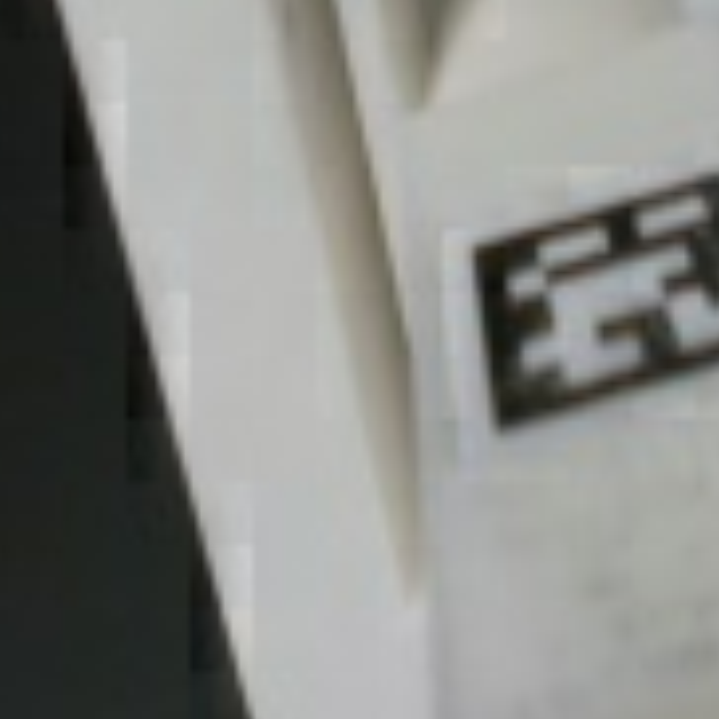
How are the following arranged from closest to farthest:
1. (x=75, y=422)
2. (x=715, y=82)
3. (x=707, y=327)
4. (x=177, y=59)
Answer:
(x=707, y=327) → (x=715, y=82) → (x=177, y=59) → (x=75, y=422)

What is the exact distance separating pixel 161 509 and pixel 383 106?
60 mm

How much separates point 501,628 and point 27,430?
4.68 inches

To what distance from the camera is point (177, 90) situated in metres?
0.127

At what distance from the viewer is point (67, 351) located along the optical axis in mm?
168

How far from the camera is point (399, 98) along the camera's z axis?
0.126 meters

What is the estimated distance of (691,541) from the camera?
0.212 ft

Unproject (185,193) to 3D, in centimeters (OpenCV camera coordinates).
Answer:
(-1.8, -1.0, 12.9)

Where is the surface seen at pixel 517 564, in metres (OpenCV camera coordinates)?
(0.009, 0.006, 0.067)

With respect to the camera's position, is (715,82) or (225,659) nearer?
(715,82)

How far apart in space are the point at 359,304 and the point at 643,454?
0.211 feet

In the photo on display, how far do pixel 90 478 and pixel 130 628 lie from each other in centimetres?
1.4

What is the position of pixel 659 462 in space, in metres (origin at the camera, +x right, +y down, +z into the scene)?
(0.017, 0.003, 0.070)

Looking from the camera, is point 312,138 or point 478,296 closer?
point 478,296

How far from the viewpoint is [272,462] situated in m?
0.136

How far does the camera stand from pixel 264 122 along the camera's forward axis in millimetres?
127

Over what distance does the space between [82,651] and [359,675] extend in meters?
0.053

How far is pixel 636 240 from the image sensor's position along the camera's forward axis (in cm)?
9.0

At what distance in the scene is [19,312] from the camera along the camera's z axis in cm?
16.7

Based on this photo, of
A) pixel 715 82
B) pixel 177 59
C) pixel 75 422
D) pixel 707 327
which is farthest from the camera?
pixel 75 422

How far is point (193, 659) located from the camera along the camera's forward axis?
17.7 centimetres
